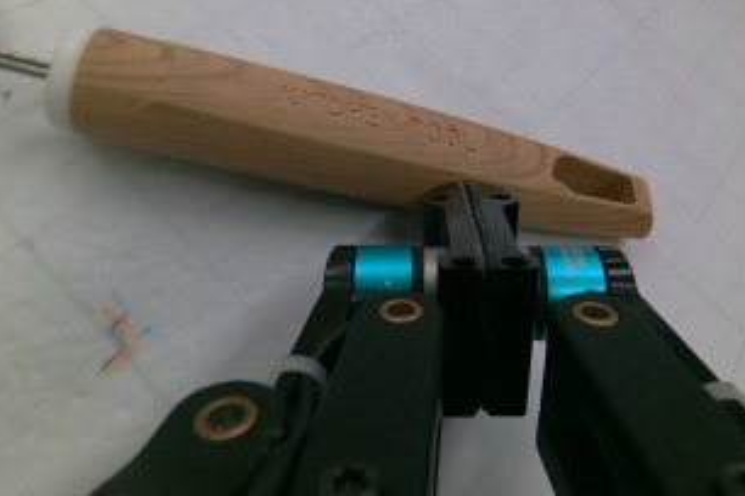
**Cutting the print down the middle and keeping only the right piece, would you still have most of the wooden handle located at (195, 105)?**
no

**If the wooden handle were nudged away from the picture's centre line, which way would it travel, right or left?**
left

